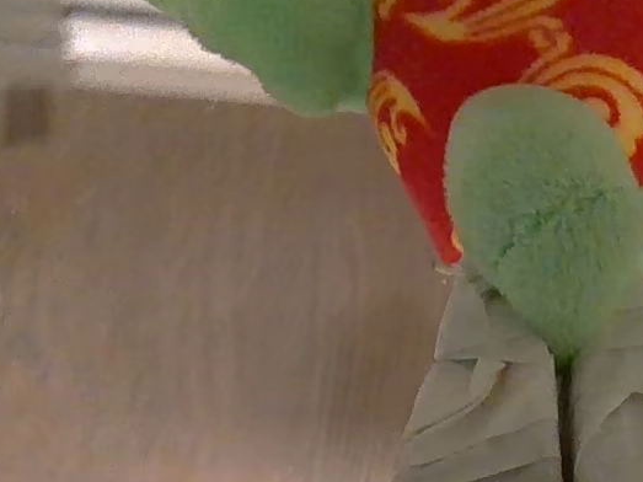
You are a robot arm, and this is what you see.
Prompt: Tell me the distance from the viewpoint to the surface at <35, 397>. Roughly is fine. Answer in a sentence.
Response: As far as I can tell, the surface at <35, 397> is 50 centimetres from the camera.

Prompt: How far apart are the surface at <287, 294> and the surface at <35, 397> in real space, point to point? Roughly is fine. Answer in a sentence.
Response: The direct distance between the surface at <287, 294> and the surface at <35, 397> works out to 16 centimetres.

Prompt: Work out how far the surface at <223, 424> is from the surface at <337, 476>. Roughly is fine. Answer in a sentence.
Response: Going straight from the surface at <223, 424> to the surface at <337, 476> covers 8 centimetres.

